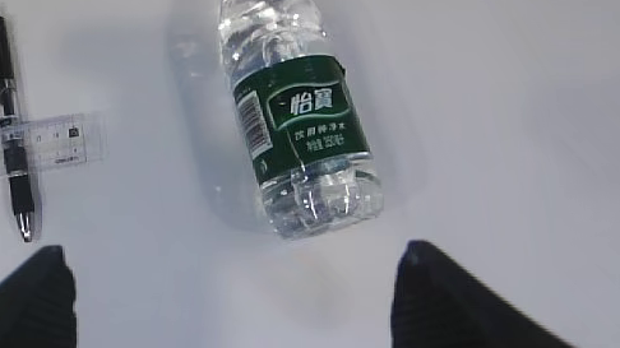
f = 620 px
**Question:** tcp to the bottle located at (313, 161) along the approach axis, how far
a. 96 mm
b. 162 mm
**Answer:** b

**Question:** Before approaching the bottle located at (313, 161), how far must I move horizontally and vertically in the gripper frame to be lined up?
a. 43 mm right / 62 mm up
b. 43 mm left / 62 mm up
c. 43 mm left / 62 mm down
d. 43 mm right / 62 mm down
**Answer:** d

